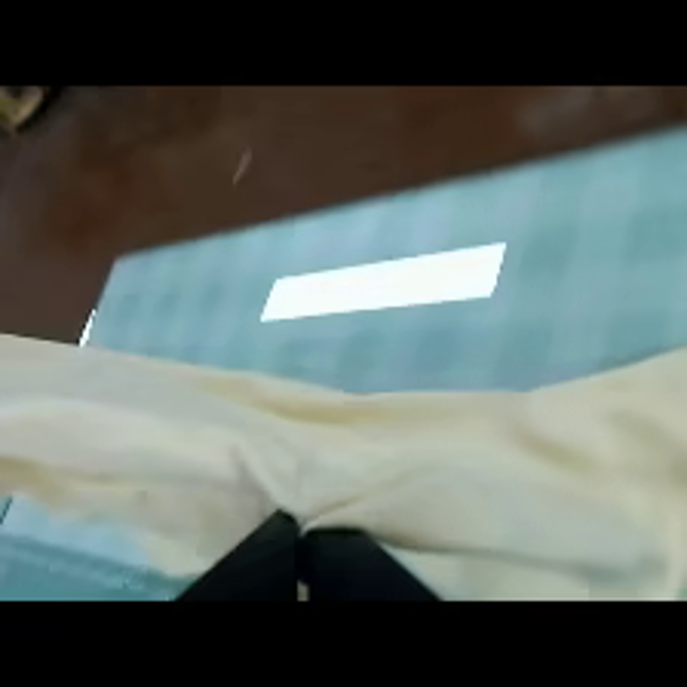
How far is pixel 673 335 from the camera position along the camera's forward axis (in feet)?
1.489

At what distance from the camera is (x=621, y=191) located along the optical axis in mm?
525
